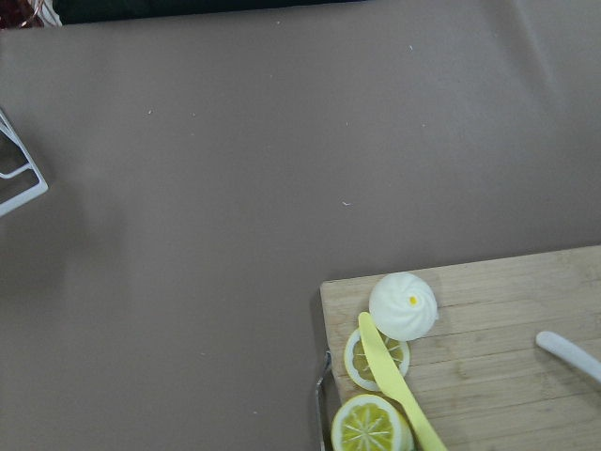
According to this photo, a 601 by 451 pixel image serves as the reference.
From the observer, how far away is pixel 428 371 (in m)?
0.337

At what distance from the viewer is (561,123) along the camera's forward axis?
476 millimetres

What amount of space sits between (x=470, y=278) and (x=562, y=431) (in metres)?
0.134

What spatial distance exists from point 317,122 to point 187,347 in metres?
0.247

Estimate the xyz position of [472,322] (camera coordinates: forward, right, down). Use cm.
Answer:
(35.9, 14.2, 7.8)

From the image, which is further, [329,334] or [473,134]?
[473,134]

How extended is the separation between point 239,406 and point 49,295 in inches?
7.16

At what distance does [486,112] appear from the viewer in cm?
47.0

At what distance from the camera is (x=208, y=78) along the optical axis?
0.443m

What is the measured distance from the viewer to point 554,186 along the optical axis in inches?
17.74

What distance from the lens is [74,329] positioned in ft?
1.162

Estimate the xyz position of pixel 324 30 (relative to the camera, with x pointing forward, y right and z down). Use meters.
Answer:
(0.479, 0.026, -0.216)

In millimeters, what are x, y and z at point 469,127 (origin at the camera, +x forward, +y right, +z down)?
(461, 178, -106)

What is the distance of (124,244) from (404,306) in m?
0.241

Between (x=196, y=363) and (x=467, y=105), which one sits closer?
(x=196, y=363)

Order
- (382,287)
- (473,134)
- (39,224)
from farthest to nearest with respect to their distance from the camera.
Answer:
(473,134), (39,224), (382,287)

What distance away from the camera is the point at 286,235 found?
1.310ft

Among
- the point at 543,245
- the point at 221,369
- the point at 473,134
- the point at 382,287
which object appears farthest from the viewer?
the point at 473,134

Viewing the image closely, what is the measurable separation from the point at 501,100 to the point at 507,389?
30.4 centimetres

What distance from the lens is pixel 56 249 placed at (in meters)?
0.373

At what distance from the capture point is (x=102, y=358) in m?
0.350

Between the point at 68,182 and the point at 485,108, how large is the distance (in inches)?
16.75
